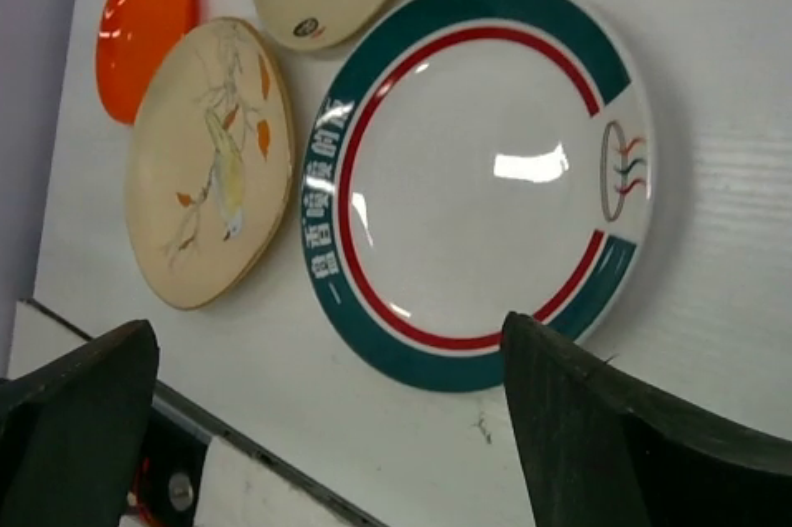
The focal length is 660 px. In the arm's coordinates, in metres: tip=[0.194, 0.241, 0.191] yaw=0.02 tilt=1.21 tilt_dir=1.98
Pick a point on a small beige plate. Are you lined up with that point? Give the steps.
Small beige plate: at (209, 166)
Going straight down, the gripper lands at: (636, 344)
Error right in the picture ≈ -0.288 m
Error up in the picture ≈ 0.138 m
Picture right, in the arm's axes = (cos(yaw), sin(yaw)) = (cos(0.02), sin(0.02)) = (1.000, 0.020)
Picture up, in the arm's axes = (-sin(yaw), cos(yaw)) = (-0.020, 1.000)
Move = error right × picture right + error up × picture up = -0.288 × (1.000, 0.020) + 0.138 × (-0.020, 1.000) = (-0.291, 0.132) m
Target = tip + move = (0.194, 0.241) + (-0.291, 0.132) = (-0.097, 0.373) m
Length of the move = √((-0.291)² + 0.132²) = 0.320 m
Lined up (within 0.02 m)? 0.320 ≥ 0.02, so no
